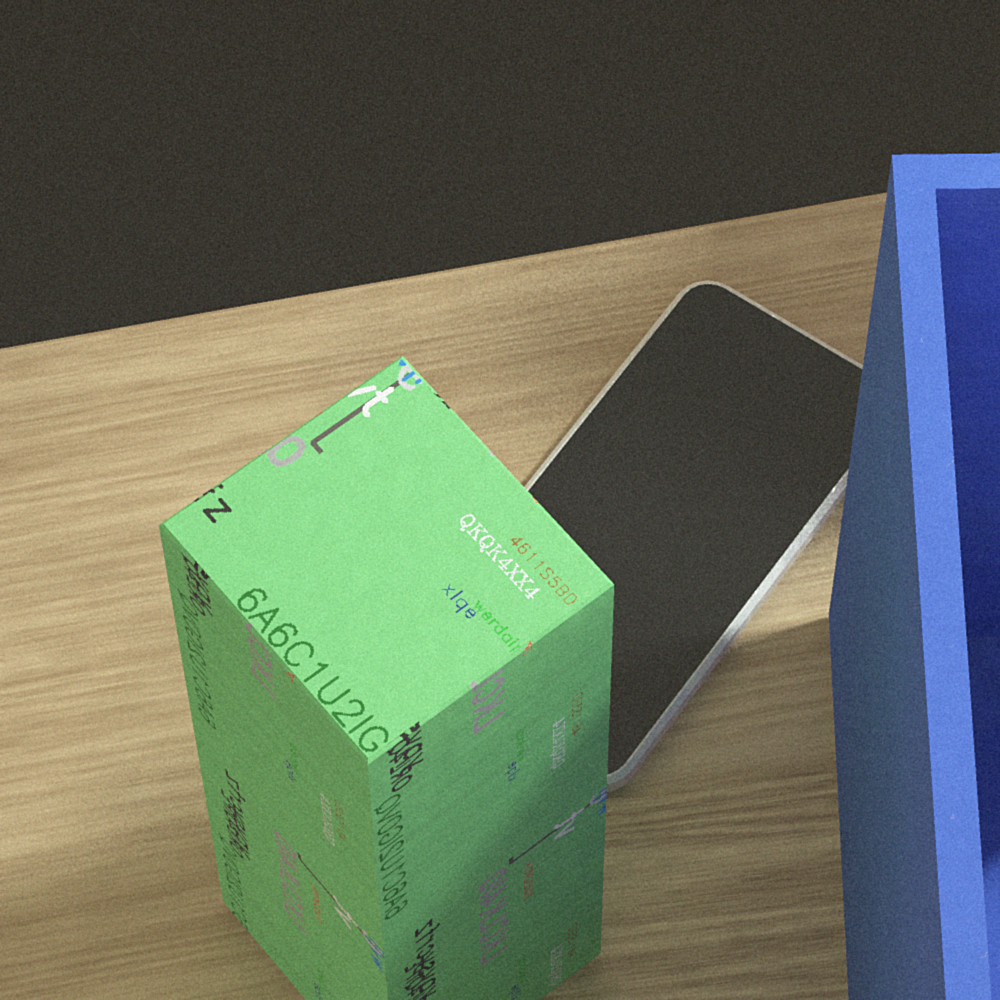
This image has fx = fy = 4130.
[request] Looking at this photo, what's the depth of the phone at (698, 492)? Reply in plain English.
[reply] Close to 43.1 in.
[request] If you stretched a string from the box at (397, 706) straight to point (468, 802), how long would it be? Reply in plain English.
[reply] Around 2.2 in.
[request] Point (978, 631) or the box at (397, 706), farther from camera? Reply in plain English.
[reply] Point (978, 631).
